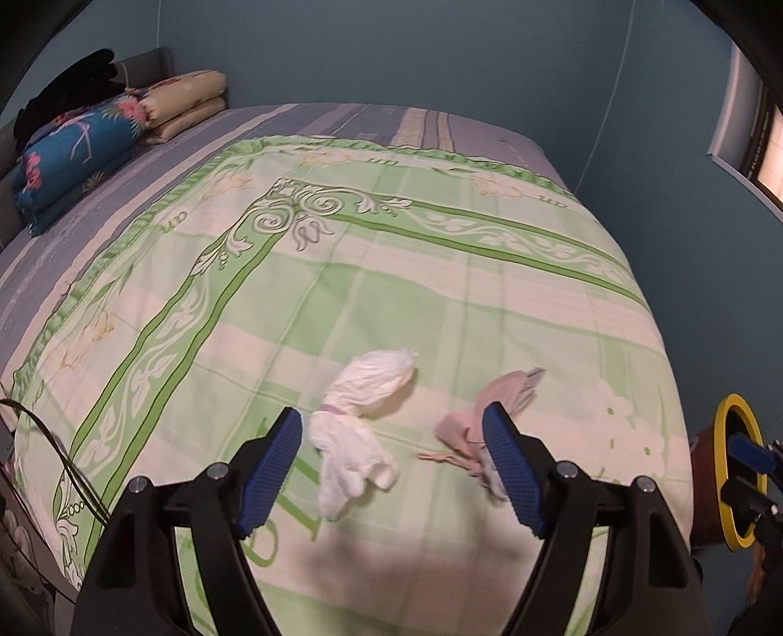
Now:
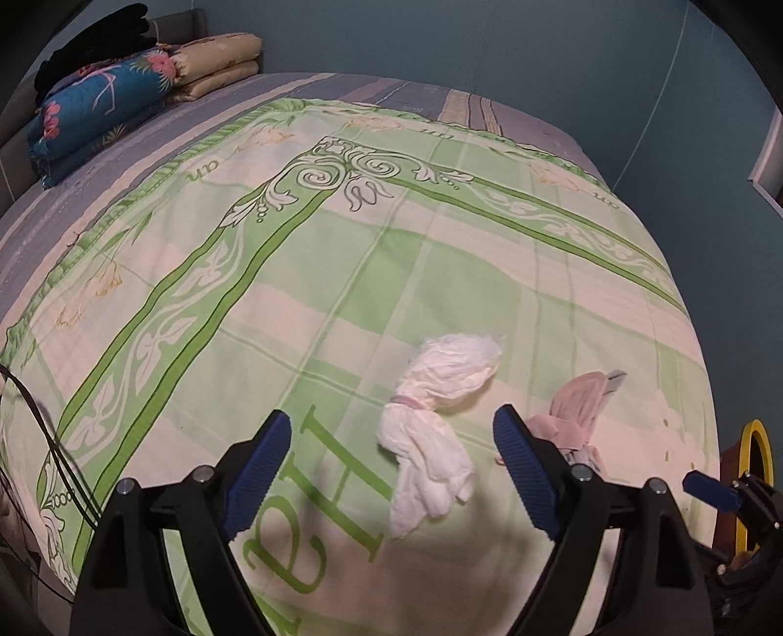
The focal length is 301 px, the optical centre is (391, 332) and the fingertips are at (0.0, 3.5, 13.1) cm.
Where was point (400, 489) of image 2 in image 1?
[324, 477]
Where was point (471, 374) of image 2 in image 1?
[383, 383]
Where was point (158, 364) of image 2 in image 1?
[148, 394]
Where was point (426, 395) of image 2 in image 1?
[347, 403]
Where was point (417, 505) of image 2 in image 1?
[339, 490]
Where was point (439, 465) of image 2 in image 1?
[349, 457]
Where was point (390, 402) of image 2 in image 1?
[317, 410]
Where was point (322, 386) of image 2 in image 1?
[272, 402]
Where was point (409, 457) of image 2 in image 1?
[328, 451]
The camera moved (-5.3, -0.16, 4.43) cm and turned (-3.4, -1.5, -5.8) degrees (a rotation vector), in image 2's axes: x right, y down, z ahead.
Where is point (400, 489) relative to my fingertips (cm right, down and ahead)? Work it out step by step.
Same point in image 1: (324, 477)
Lens distortion: too large to triangulate
Depth ≈ 14.4 cm
Right of the camera ≈ 0.5 cm
Down from the camera ≈ 8.3 cm
Offset = (right, down, depth) - fingertips = (0.5, 8.3, 14.4) - (0.0, 3.5, 13.1) = (0.5, 4.8, 1.3) cm
If I closed now, would that point be between the fingertips? no
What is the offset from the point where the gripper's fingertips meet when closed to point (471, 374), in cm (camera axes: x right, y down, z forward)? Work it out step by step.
Same point in image 1: (383, 383)
Lens distortion: small
Corrected for the turn = (383, 383) rotated by (3.4, 1.5, 5.8) degrees = (387, 364)
Parallax in x = 387 - 471 = -84 px
Pixels from centre = 387 - 391 = -4 px
Depth = (focal length × move right - pixels from centre × move ahead) / parallax = (301 × (-5.3) - (-4) × 4.43) / (-84) = (-1595.3 - (-17.72)) / (-84) = -1577.58 / (-84) = 18.8 cm
Right of the camera = (x - centre x) × depth / focal length = (471 - 391) × 18.8 / 301 = 5.0 cm
Down from the camera = (y - centre y) × depth / focal length = (374 - 332) × 18.8 / 301 = 2.6 cm
Offset = (right, down, depth) - fingertips = (5.0, 2.6, 18.8) - (0.0, 3.5, 13.1) = (5.0, -0.9, 5.7) cm
If I closed now, would that point be between the fingertips? no
